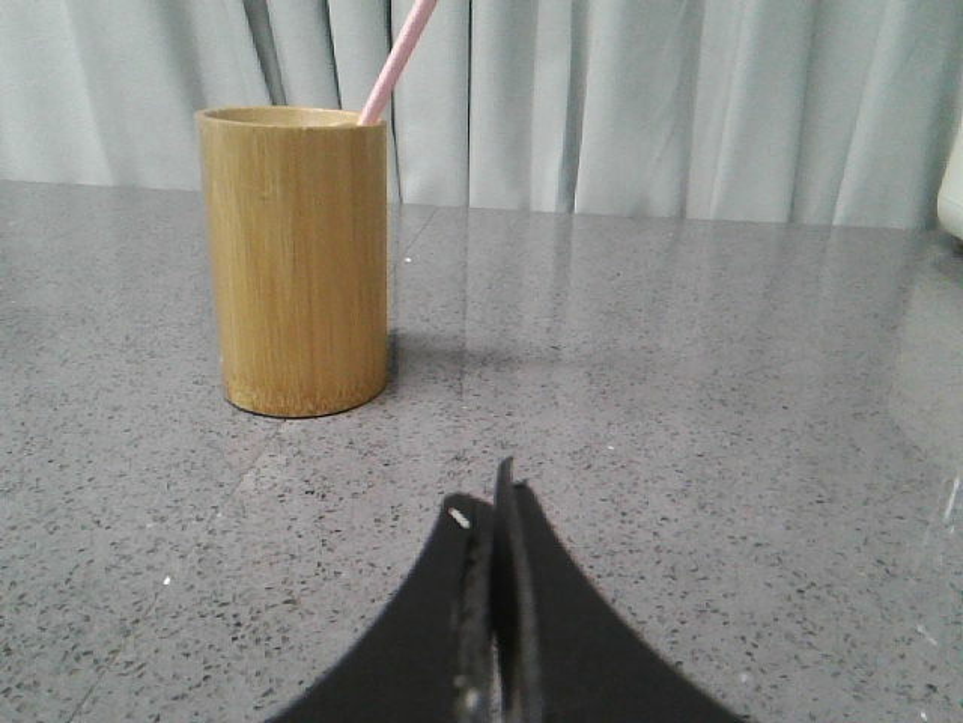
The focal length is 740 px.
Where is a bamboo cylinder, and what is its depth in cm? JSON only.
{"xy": [297, 256], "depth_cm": 31.4}
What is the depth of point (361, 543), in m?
0.26
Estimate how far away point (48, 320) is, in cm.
44.7
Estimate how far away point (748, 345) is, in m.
0.44
